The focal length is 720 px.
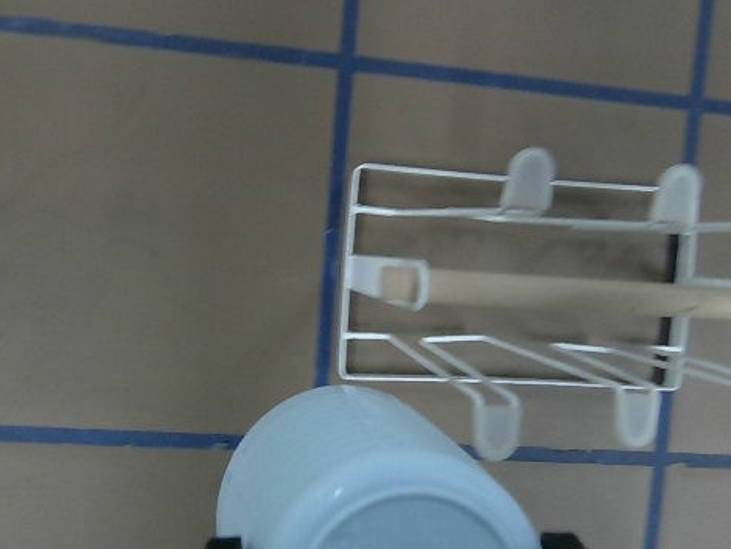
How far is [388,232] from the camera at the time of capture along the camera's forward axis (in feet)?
1.508

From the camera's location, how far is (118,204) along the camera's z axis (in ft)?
1.417

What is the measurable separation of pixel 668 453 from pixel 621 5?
30.0 centimetres

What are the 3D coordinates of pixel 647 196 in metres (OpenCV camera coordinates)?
(0.186, -0.051, 0.489)

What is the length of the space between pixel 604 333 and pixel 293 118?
0.247 meters

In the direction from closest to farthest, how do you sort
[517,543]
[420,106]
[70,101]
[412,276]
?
[517,543] < [412,276] < [70,101] < [420,106]

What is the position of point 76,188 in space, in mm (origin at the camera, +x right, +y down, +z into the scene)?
(-172, -51, 427)

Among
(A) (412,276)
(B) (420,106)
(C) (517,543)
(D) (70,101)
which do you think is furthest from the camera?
(B) (420,106)

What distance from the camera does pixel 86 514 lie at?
1.419ft

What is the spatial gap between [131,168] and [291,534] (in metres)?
0.346

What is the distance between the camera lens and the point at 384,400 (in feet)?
0.611

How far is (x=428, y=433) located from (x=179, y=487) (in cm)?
32.5

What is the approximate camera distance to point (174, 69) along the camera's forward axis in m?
0.436

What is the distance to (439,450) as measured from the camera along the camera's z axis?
144 mm

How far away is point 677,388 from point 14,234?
1.433 feet

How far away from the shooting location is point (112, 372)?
434 mm

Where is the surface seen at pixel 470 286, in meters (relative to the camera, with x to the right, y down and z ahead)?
(0.042, 0.005, 0.290)

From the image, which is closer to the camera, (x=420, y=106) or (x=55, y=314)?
(x=55, y=314)

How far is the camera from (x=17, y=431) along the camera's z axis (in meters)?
0.424

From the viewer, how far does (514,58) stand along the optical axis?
0.472 metres

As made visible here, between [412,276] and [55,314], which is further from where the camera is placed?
[55,314]

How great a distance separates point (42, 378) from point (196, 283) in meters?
0.108

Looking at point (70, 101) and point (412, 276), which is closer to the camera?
point (412, 276)
